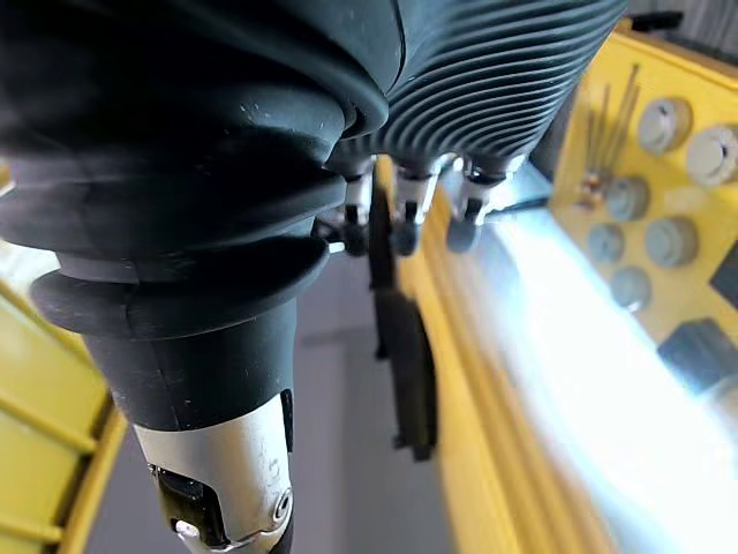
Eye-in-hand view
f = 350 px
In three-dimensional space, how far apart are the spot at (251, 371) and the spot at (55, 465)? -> Approximately 89.1 cm
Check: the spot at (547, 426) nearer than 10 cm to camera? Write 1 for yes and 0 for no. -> 0
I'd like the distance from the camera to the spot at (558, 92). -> Approximately 9.4 cm
